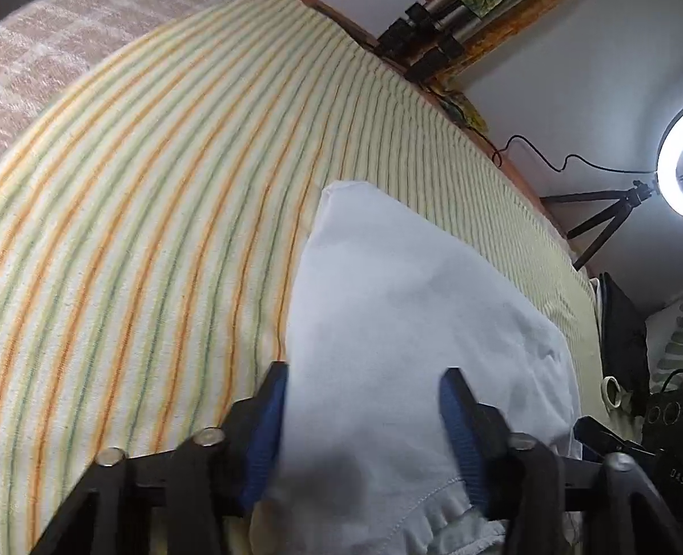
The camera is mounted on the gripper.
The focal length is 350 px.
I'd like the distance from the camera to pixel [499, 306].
Approximately 18.5 centimetres
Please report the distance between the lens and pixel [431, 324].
Approximately 15.7 centimetres
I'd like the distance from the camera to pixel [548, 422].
Approximately 17.3 centimetres
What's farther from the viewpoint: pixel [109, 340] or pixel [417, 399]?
Pixel [417, 399]
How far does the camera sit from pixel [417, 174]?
Approximately 25.0 centimetres
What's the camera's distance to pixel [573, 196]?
Approximately 50.0 centimetres
